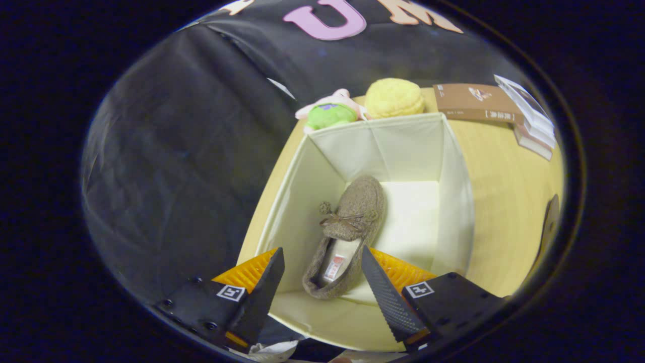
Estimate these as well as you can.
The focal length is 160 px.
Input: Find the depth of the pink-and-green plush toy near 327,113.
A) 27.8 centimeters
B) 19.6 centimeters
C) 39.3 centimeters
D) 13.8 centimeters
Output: C
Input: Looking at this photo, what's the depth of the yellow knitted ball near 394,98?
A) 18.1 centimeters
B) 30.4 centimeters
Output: B
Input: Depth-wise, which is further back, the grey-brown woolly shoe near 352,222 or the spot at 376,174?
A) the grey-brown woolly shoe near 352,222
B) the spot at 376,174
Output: B
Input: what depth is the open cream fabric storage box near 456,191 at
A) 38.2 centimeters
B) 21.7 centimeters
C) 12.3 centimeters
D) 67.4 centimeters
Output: C
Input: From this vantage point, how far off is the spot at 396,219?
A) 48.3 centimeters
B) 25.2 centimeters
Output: B
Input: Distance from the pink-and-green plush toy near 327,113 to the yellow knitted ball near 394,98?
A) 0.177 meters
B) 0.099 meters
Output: A
